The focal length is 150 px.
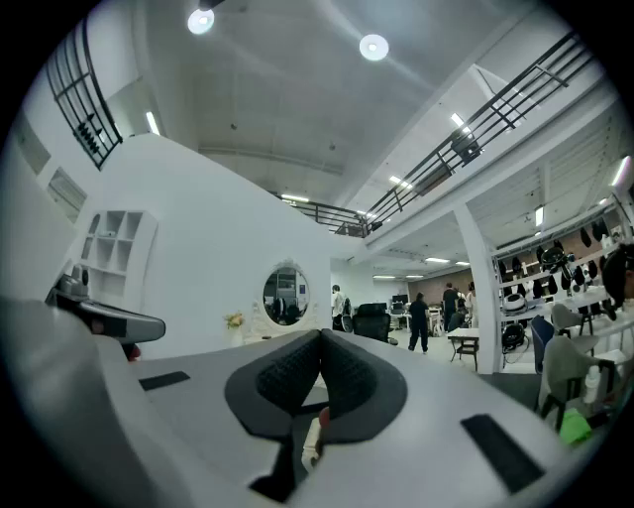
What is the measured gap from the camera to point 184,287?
1.10m

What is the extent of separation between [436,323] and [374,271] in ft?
10.18

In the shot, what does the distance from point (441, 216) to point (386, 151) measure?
3.00 metres

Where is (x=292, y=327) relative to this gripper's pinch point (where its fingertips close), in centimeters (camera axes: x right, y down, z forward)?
(-25.7, 64.5, 124.9)

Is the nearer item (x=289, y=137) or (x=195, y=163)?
(x=195, y=163)

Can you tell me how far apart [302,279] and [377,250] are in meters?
2.62

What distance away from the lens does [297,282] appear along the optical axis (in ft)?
5.05

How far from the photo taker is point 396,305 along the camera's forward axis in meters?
6.14

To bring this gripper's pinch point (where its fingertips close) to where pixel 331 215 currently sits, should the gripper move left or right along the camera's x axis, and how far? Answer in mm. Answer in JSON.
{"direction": "right", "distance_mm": 323}

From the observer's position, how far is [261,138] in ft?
13.09

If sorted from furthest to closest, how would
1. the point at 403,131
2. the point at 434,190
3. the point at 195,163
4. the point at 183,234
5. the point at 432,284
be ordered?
1. the point at 432,284
2. the point at 403,131
3. the point at 434,190
4. the point at 195,163
5. the point at 183,234

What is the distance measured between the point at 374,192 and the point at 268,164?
4540 mm

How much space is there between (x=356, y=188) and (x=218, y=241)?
5.43 meters

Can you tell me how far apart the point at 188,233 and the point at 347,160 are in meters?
5.38

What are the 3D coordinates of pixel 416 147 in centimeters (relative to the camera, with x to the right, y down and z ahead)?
(323.5, -362.9, 389.3)

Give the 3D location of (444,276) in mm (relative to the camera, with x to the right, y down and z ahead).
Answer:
(5521, 931, 5555)

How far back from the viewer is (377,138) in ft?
12.26

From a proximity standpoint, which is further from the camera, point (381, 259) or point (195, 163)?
point (381, 259)

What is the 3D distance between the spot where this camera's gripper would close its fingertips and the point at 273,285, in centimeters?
143.8

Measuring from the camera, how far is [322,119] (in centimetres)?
345.3

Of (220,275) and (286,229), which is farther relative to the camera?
(286,229)

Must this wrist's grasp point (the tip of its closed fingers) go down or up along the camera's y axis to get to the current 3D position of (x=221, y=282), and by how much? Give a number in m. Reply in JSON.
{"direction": "down", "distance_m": 0.198}

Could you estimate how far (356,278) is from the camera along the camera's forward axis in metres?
5.14

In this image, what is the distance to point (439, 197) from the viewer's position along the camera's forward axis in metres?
2.02

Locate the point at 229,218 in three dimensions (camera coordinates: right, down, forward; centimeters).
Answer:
(-97.0, -39.1, 144.3)

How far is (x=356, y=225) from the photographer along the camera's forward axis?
4.29 meters

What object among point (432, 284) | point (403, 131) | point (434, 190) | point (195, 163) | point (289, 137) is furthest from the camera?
point (432, 284)
